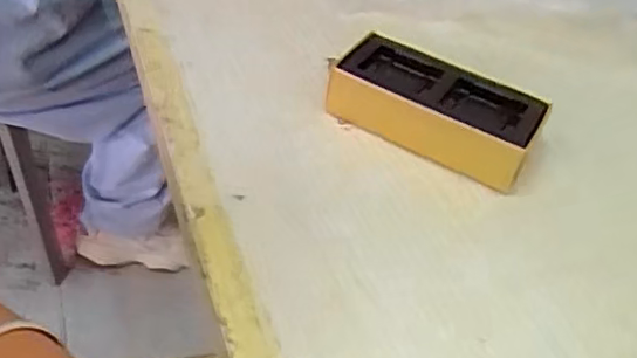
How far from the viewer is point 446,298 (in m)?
0.319

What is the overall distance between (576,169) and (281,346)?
224 mm

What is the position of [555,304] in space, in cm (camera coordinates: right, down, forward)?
(11.0, 5.8, 32.7)

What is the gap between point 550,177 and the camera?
406mm

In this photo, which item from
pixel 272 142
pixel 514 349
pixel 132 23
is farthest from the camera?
pixel 132 23

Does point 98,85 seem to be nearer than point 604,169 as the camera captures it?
No

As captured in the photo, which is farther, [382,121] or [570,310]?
[382,121]

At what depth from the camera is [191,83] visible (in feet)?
1.352

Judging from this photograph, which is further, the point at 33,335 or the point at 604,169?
the point at 604,169

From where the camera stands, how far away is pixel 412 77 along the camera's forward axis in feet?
1.322

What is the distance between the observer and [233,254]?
0.319 metres

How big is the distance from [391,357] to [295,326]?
4.2 cm

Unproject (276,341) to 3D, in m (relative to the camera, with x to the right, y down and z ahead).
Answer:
(-0.017, 0.067, 0.287)

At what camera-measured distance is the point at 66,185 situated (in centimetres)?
132.7

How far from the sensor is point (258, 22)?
0.484 m

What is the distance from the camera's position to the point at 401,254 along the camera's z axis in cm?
33.4

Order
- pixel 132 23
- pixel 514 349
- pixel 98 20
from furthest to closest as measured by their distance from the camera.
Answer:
pixel 98 20 > pixel 132 23 > pixel 514 349

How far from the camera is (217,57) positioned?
445mm

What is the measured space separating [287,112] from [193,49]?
8.4cm

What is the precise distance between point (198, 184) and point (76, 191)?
1.059 meters

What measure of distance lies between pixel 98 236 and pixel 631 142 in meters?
0.914

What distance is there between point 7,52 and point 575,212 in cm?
64.4

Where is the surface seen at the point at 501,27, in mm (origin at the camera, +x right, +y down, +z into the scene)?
(128, -106, 488)
